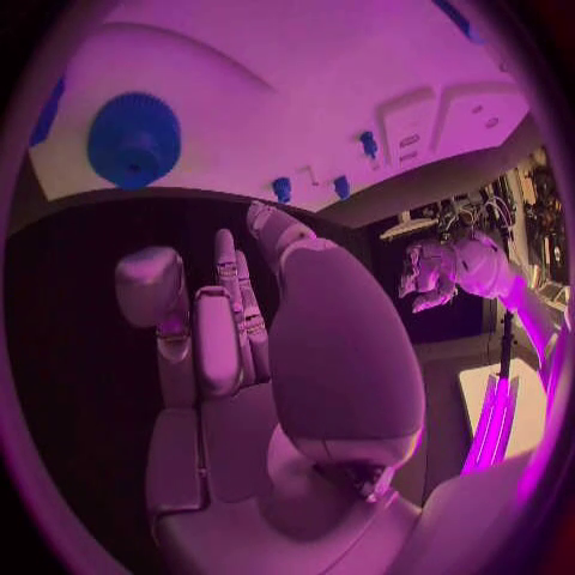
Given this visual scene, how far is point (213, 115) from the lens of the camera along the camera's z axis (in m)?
0.073

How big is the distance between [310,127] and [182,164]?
0.348 feet

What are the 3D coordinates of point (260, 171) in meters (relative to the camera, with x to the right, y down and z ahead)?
(-0.023, -0.095, 0.149)

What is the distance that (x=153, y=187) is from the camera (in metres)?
0.105

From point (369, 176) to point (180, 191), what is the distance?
0.255 meters

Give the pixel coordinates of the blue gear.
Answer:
(134, 137)

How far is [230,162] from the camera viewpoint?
0.121 metres

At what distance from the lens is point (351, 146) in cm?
13.6

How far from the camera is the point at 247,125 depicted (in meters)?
0.090

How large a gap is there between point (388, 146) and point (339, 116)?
7.3 centimetres

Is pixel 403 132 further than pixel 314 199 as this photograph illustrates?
No

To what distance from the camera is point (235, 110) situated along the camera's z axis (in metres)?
0.076

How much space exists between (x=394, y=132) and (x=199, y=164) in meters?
0.177

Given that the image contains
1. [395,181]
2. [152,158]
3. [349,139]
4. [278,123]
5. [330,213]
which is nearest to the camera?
[152,158]

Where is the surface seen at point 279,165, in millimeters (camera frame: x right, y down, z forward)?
(-4, -99, 148)

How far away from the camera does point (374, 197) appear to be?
30.0 centimetres

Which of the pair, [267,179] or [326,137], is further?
[267,179]

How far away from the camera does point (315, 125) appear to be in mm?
103
